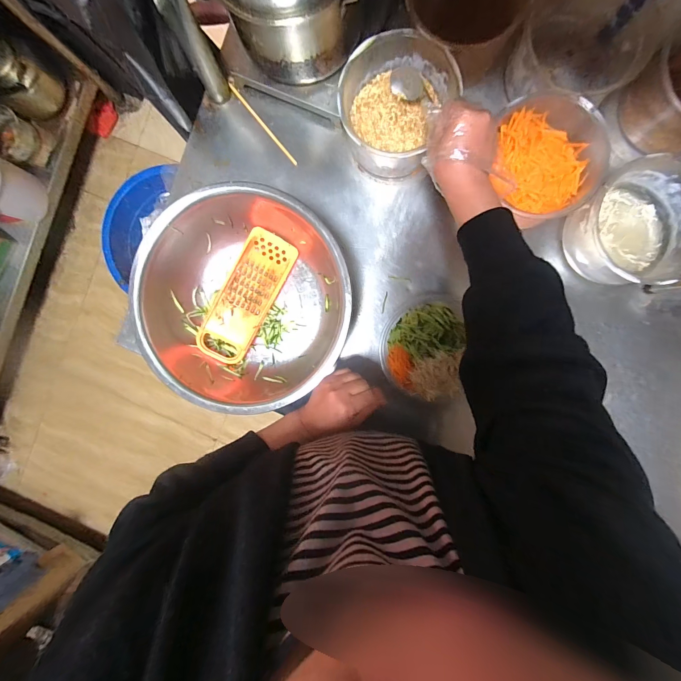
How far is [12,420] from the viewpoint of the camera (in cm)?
148.2

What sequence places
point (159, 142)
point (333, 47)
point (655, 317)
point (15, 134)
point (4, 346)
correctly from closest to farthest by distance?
point (333, 47)
point (655, 317)
point (15, 134)
point (4, 346)
point (159, 142)

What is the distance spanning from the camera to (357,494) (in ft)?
0.888

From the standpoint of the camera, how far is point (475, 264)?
1.285 ft

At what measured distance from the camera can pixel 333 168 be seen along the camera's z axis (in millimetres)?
567

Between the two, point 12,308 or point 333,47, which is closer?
point 333,47

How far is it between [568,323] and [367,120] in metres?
0.453

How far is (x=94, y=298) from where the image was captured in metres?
1.470

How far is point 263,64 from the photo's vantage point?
0.500 m

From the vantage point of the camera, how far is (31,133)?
1.207 meters

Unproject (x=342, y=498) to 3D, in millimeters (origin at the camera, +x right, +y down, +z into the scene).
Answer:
(1, 133, 267)

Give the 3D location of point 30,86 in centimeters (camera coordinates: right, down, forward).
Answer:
(-108.2, -88.5, 111.0)

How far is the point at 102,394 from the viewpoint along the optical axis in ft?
5.405

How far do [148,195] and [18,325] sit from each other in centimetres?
98.8

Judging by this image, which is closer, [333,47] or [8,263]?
[333,47]

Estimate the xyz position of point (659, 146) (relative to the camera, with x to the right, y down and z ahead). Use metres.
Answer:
(0.503, -0.306, 0.502)

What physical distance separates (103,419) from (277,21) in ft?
6.151

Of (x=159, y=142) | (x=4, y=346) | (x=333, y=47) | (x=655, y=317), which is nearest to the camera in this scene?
(x=333, y=47)

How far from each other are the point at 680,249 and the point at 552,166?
23.5cm

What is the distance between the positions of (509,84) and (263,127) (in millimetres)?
423

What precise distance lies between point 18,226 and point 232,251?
124.8 centimetres

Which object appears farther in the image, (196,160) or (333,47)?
(196,160)

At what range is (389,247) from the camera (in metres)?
0.565
